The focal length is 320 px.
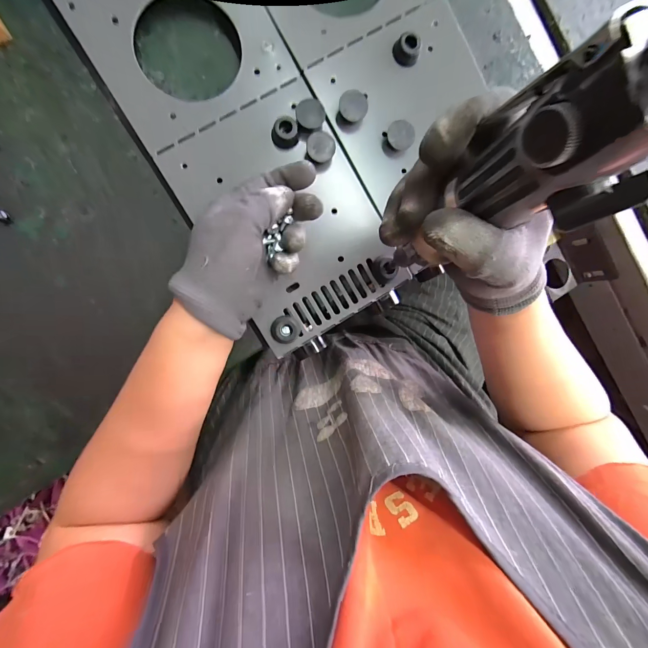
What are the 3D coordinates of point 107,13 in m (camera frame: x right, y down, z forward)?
(-0.174, -0.251, 0.261)

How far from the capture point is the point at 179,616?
0.159 metres

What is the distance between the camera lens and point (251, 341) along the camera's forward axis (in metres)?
0.311

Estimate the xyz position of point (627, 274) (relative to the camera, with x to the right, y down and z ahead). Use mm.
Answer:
(345, -56, 367)

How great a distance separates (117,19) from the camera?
10.32 inches

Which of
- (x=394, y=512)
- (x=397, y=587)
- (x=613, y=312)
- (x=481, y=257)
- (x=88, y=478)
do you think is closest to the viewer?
(x=481, y=257)

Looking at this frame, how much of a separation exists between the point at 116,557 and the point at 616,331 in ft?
1.899

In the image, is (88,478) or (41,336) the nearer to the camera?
(88,478)

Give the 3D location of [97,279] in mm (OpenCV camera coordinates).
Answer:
(-201, -39, 286)

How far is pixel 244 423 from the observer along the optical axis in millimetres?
305

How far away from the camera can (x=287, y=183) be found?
0.252 meters

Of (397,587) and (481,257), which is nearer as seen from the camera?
(481,257)

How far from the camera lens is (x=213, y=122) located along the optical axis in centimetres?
28.0

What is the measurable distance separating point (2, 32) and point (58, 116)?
6.8 centimetres

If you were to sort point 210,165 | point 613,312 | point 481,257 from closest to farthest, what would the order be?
point 481,257, point 210,165, point 613,312

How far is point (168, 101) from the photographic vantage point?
0.274m

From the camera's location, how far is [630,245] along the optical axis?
1.144 ft

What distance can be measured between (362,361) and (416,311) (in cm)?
20.2

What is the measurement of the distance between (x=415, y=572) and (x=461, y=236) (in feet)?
0.583

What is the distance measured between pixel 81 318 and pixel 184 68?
241mm

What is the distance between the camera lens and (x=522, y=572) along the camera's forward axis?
0.545ft

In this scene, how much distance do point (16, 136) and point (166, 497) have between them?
32.6cm

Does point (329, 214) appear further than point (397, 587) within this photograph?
Yes
